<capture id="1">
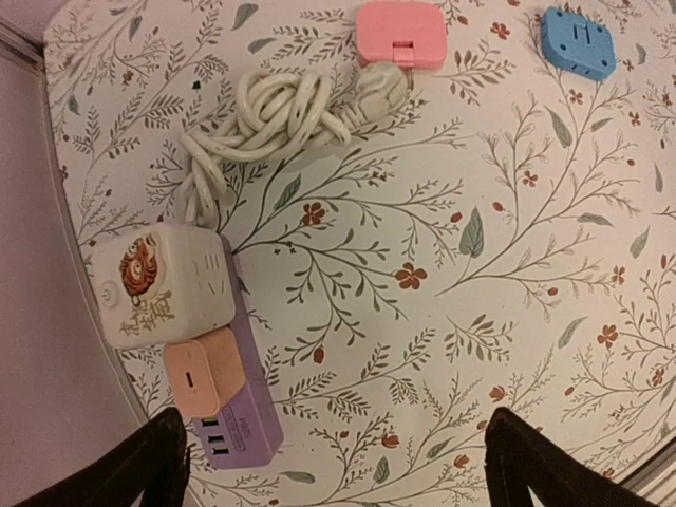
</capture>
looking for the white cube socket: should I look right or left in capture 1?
Left
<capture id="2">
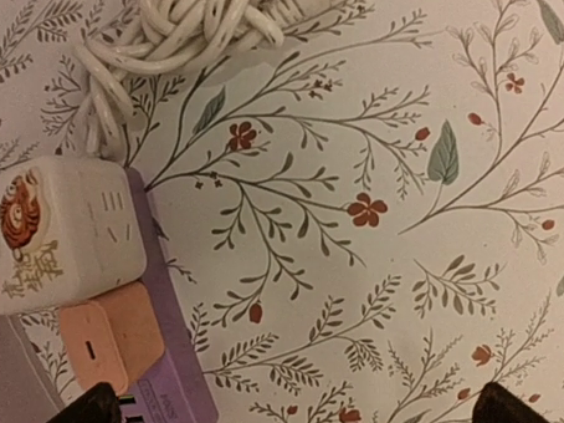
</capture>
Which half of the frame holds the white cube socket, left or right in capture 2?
Left
